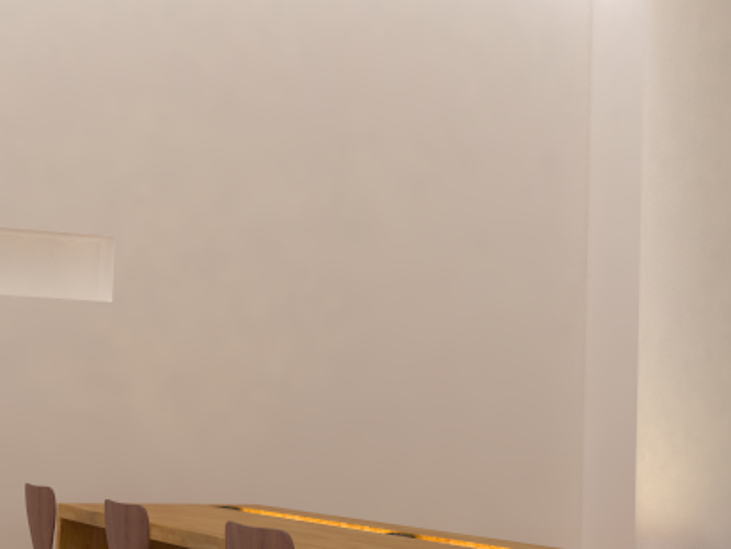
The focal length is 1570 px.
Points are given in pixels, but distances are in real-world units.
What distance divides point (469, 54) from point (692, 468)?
375 cm

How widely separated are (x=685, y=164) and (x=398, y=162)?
323cm

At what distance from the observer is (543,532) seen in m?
7.05

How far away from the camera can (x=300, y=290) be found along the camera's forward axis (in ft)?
21.8

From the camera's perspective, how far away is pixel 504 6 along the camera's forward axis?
23.6 feet

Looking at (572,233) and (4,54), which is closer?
(4,54)

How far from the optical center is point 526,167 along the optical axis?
7.16 meters

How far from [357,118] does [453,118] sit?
1.54 feet

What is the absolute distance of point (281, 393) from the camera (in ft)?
21.6

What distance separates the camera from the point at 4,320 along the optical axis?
6.11 meters

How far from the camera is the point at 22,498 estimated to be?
6.09 meters

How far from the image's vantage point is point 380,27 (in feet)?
22.6

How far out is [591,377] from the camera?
23.5 ft

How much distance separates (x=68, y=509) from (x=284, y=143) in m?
1.91

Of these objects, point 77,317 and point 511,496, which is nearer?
point 77,317

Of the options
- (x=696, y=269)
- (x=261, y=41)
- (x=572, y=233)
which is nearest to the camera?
(x=696, y=269)

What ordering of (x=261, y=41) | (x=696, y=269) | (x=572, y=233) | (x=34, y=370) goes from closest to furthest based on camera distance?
1. (x=696, y=269)
2. (x=34, y=370)
3. (x=261, y=41)
4. (x=572, y=233)

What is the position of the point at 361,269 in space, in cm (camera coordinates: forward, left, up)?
(677, 2, 2)

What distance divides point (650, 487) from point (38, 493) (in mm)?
2251

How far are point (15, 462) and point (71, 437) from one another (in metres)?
0.24

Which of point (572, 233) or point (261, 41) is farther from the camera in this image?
point (572, 233)

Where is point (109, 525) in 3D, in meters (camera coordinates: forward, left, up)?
(4.26, 0.69, -0.68)

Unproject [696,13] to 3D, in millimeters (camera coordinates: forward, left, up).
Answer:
(3744, -790, 622)
